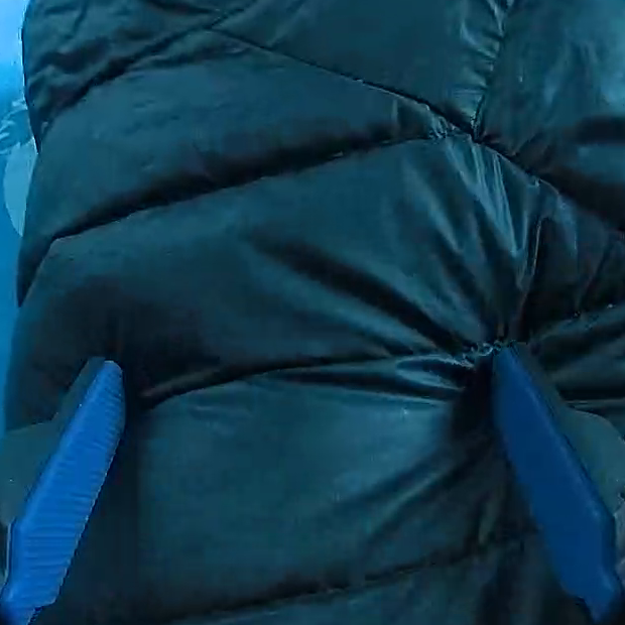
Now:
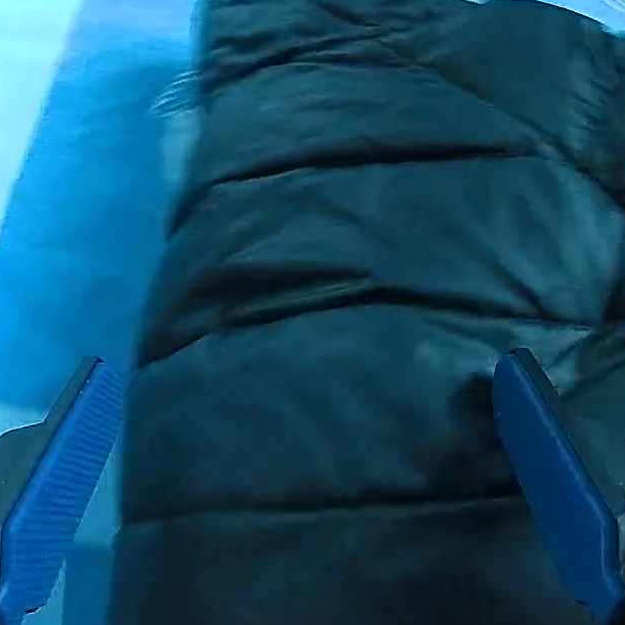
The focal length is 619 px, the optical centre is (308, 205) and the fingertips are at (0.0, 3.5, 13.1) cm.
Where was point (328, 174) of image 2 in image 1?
[173, 209]
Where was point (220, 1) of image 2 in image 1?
[40, 11]
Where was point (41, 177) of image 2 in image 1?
out of view
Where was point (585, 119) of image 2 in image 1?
[478, 76]
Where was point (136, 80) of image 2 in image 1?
out of view
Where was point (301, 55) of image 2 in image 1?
[132, 65]
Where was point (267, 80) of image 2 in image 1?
[98, 100]
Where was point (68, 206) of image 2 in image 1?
out of view
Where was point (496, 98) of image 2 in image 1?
[364, 71]
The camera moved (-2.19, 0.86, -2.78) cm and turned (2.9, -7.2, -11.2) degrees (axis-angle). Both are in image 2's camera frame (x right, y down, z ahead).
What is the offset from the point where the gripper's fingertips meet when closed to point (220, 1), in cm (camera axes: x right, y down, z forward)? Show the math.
Same point in image 1: (40, 11)
Lens distortion: too large to triangulate
Depth by eye ≈ 21.5 cm
Right of the camera ≈ -3.2 cm
Down from the camera ≈ -7.4 cm
Offset = (right, down, depth) - fingertips = (-3.2, -7.4, 21.5) - (0.0, 3.5, 13.1) = (-3.2, -10.9, 8.4) cm
Between the fingers? no
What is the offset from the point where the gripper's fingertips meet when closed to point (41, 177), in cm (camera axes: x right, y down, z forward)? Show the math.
Same point in image 1: out of view, so can't triangulate
Depth by eye ≈ 22.3 cm
Right of the camera ≈ -10.3 cm
Down from the camera ≈ -1.1 cm
Offset = (right, down, depth) - fingertips = (-10.3, -1.1, 22.3) - (0.0, 3.5, 13.1) = (-10.3, -4.6, 9.2) cm
Between the fingers? no
